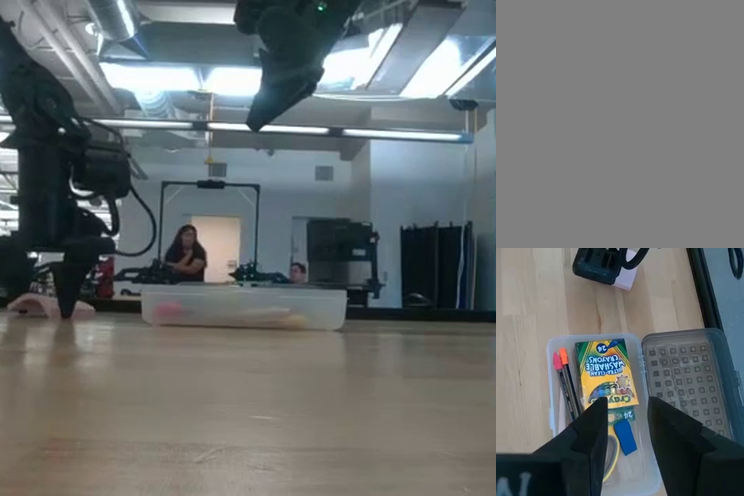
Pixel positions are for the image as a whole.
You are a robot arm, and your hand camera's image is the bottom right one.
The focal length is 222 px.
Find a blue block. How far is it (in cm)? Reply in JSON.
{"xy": [625, 435], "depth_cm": 30.7}
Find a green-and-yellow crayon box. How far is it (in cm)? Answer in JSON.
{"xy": [605, 375], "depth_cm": 29.9}
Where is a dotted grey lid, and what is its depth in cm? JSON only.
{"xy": [691, 382], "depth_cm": 35.5}
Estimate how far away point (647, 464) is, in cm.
30.9
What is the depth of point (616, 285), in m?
0.381
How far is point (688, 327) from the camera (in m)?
0.396
